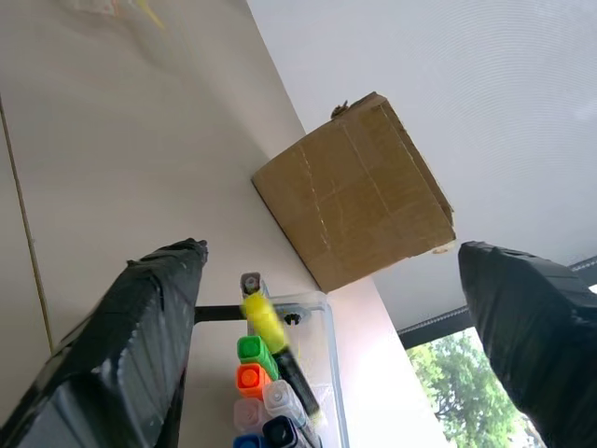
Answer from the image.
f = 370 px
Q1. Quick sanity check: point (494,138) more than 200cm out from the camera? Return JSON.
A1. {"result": false}

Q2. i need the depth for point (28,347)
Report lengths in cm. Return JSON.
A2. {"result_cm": 14.6}

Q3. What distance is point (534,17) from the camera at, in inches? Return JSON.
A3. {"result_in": 25.5}

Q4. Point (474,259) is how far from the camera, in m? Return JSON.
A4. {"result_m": 0.092}

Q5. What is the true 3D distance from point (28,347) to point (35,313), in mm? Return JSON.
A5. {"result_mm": 14}

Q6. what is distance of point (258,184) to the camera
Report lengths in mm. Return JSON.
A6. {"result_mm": 365}

